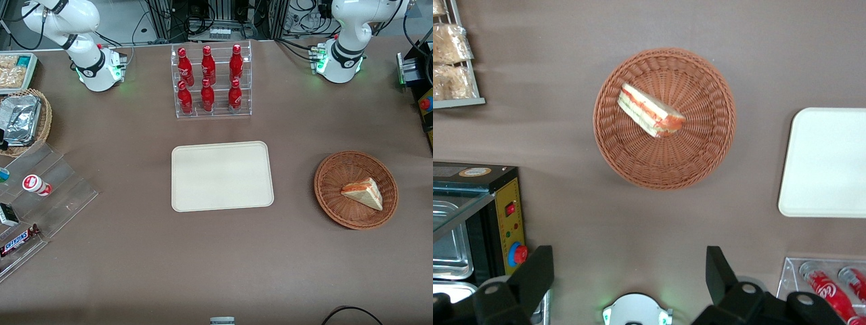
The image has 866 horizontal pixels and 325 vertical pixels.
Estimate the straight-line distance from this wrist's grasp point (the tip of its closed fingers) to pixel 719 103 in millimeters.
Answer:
447

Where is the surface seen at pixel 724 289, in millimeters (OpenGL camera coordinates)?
(32, -53, -112)

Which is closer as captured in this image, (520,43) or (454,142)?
(520,43)

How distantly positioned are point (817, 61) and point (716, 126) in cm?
24.9

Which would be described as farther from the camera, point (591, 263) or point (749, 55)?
point (591, 263)

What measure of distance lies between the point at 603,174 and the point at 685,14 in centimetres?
38.8

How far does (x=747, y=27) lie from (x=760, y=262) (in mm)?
577

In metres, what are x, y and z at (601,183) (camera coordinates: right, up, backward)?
(-0.123, -0.043, -0.643)

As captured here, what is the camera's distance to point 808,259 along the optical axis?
69.2 centimetres

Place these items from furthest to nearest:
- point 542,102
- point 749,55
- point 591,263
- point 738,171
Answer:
point 591,263, point 738,171, point 542,102, point 749,55

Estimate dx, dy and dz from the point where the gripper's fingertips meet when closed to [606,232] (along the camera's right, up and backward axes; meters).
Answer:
(-0.105, -0.123, -0.522)

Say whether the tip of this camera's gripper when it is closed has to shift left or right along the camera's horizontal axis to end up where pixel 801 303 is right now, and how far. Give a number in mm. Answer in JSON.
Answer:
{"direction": "right", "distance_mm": 66}

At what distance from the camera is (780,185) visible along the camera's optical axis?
0.63 metres

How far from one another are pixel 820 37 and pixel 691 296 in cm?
70.6

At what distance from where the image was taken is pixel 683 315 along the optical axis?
2.505ft

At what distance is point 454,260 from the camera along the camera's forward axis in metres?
0.60

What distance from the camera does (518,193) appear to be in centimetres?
63.9

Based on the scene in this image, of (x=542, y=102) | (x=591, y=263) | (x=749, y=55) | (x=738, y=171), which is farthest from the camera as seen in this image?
(x=591, y=263)

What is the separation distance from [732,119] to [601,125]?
270 millimetres

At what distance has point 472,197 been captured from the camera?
0.53m

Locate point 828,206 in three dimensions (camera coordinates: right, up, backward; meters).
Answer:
(0.437, -0.101, -0.643)

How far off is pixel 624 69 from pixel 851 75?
476 mm

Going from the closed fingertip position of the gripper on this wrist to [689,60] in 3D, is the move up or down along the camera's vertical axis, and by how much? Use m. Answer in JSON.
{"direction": "up", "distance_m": 0.253}

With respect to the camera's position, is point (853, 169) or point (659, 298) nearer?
point (853, 169)

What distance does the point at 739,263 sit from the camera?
704mm

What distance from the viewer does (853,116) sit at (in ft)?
1.89

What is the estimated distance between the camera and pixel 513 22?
539 mm
